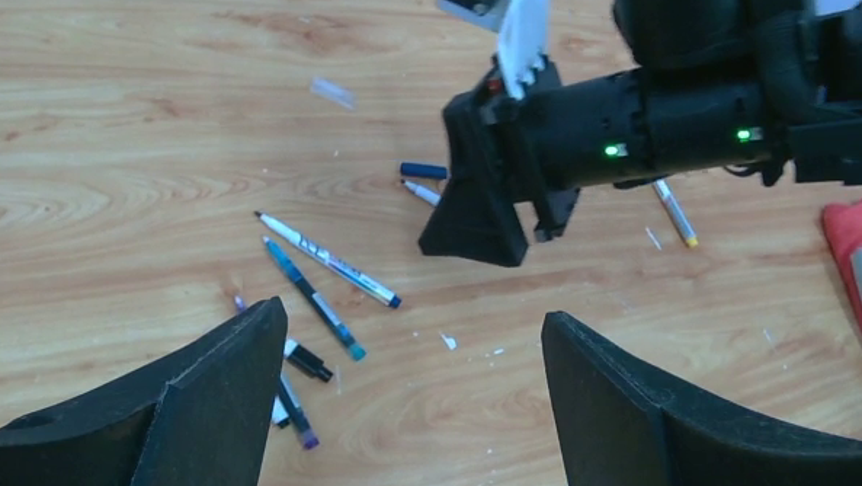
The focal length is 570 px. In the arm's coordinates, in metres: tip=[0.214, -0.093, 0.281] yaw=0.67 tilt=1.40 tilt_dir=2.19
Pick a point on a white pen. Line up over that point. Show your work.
White pen: pixel (368, 285)
Where the gripper would land: (300, 471)
Offset right in the image ~ 0.036 m
Offset up in the image ~ 0.137 m
Image right, in the arm's axes = (cos(yaw), sin(yaw)) = (cos(0.67), sin(0.67)) = (0.784, 0.621)
Image up, in the arm's axes = (-sin(yaw), cos(yaw)) = (-0.621, 0.784)
Move = offset right * image right + offset up * image up = 0.036 * (0.784, 0.621) + 0.137 * (-0.621, 0.784) = (-0.057, 0.130) m
Target = tip + move = (0.214, -0.093) + (-0.057, 0.130) = (0.157, 0.037) m
Distance to move = sqrt((-0.057)**2 + 0.130**2) = 0.142 m
Lined up already (within 0.02 m)? 0.142 >= 0.02, so no
